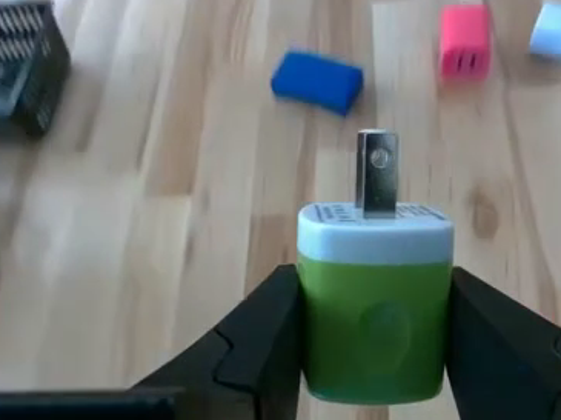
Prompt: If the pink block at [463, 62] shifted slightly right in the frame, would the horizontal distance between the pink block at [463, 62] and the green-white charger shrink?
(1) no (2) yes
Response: (1) no

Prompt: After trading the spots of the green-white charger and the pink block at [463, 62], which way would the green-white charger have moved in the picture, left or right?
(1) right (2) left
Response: (1) right

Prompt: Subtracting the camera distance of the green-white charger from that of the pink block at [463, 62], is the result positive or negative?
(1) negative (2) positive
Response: (2) positive

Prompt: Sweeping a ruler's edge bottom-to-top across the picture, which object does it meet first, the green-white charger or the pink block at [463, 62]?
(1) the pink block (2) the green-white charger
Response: (2) the green-white charger

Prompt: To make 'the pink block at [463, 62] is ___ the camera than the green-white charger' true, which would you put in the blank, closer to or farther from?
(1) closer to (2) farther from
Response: (2) farther from

